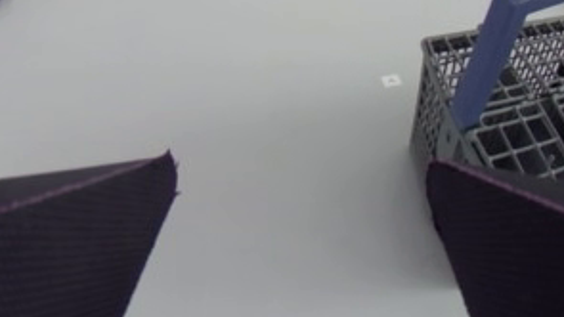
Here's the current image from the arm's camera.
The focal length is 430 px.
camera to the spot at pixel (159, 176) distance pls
Around 101mm.

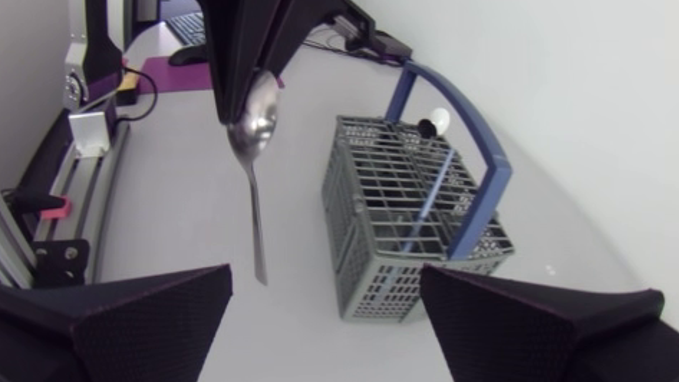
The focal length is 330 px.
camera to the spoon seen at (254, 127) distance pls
Around 124mm.

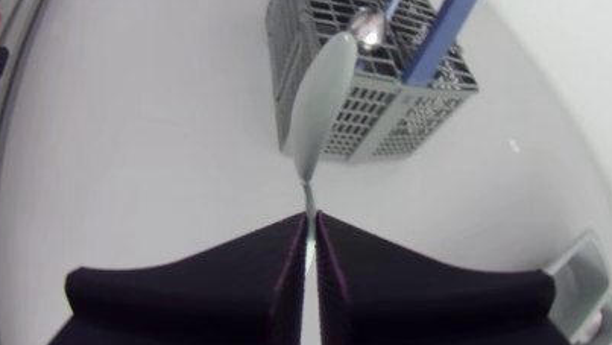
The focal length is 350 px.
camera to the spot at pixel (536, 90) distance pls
Around 551mm.

